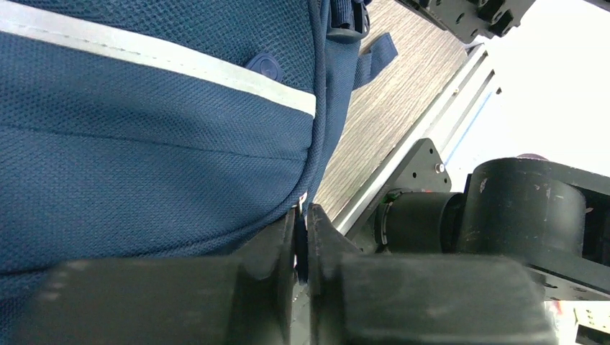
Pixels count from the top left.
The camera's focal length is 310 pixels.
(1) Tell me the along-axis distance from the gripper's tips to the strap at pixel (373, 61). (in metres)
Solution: 0.180 m
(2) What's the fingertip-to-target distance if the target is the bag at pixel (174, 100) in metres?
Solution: 0.074 m
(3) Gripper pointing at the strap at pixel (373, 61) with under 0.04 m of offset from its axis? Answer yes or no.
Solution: no
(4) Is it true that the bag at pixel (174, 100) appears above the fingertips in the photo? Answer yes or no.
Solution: yes
